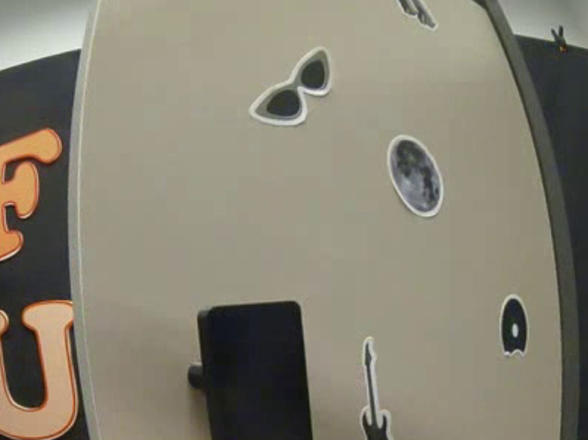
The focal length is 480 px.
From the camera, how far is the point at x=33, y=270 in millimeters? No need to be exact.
794
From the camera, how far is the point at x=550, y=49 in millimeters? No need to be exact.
1044
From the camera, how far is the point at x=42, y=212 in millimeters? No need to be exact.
825
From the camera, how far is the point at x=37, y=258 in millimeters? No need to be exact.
800
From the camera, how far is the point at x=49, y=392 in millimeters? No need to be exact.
732
